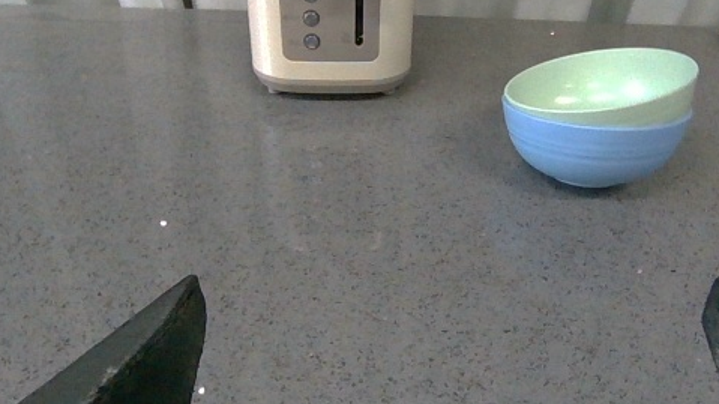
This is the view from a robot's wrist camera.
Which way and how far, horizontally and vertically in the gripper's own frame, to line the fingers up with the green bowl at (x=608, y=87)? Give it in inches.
6.7 right; 4.6 down
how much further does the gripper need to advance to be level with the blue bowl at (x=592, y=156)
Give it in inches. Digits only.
10.8
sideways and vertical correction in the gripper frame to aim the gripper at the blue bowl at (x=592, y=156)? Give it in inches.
4.9 right; 4.8 down
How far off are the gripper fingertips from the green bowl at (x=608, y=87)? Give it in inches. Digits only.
17.2
